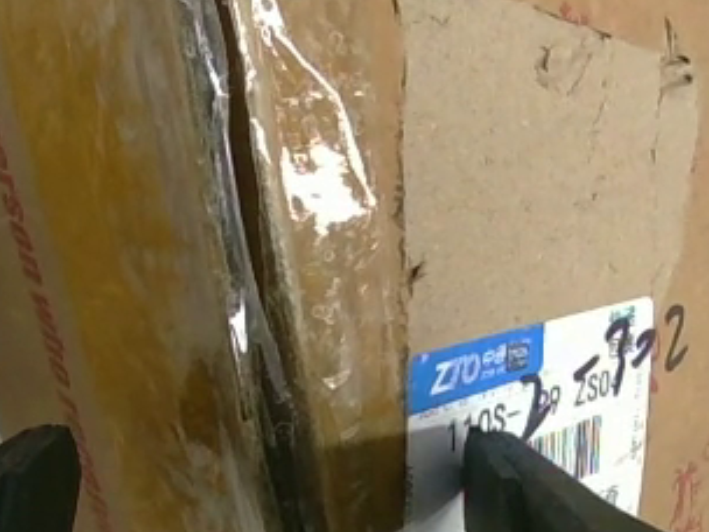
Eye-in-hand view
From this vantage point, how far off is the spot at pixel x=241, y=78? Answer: 0.110 metres
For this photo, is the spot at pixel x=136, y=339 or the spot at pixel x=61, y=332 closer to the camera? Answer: The spot at pixel x=136, y=339
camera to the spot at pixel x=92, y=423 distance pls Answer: 0.165 metres
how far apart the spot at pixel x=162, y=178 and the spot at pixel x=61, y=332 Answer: 0.059 metres
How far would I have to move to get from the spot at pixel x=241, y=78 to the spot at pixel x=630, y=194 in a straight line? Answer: 0.097 metres
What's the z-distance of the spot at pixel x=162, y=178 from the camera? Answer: 0.119 metres
